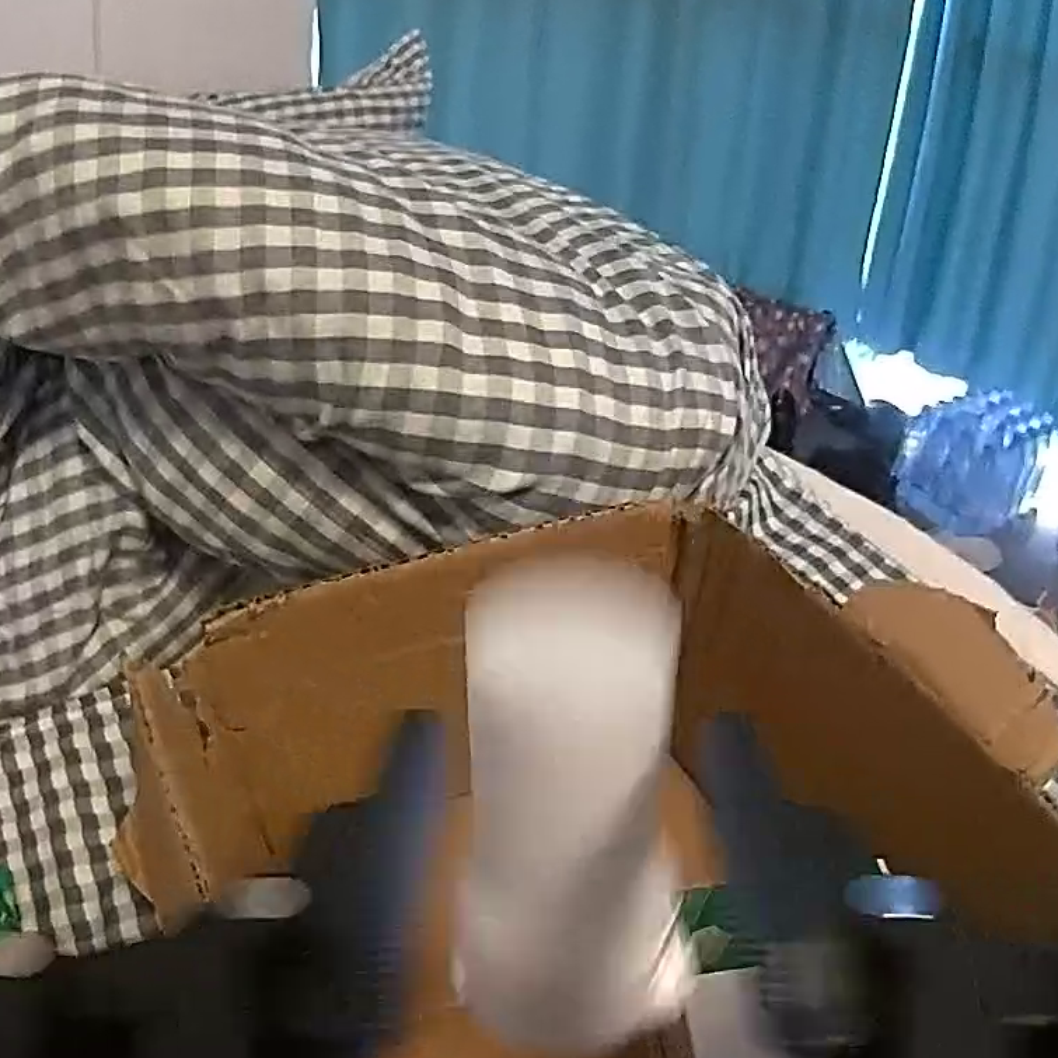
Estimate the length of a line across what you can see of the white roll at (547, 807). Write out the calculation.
Actual span ≈ 3.0 cm
Edges: (469, 811), (665, 803)
Span in the image = √((665 − 469)² + (811 − 803)²) = 196 px
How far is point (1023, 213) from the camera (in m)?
1.90
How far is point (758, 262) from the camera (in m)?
2.07
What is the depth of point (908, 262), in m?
2.20
